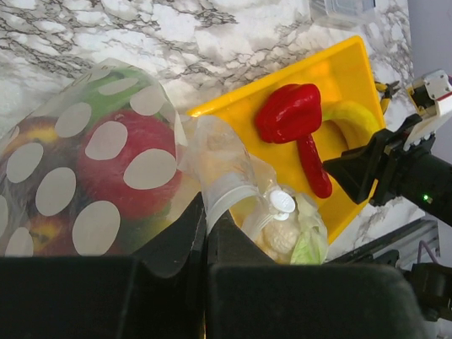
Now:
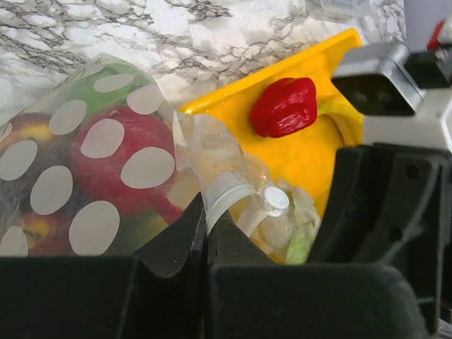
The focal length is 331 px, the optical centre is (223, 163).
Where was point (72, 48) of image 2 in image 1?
[80, 53]
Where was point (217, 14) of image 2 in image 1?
[223, 21]
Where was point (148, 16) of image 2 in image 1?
[155, 22]
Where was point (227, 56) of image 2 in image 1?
[232, 63]
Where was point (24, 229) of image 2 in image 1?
[30, 230]
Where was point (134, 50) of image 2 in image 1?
[141, 55]
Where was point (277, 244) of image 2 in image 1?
[281, 250]
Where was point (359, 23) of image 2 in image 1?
[364, 30]
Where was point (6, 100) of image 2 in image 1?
[15, 104]
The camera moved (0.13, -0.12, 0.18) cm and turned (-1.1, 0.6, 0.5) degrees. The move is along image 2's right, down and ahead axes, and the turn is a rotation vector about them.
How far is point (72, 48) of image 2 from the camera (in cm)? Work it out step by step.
Match in image 1: (80, 53)
Lens distortion: small
Corrected for the turn = (80, 53) rotated by (1.1, -0.6, -0.5) degrees = (74, 47)
Disparity in x = 74 − 72 = 2 px, too small to triangulate
Estimated depth ≈ 31.7 cm
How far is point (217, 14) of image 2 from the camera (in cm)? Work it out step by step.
Match in image 1: (223, 21)
Lens distortion: small
Corrected for the turn = (223, 21) rotated by (1.1, -0.6, -0.5) degrees = (218, 13)
Disparity in x = 218 − 217 = 1 px, too small to triangulate
Estimated depth ≈ 42.8 cm
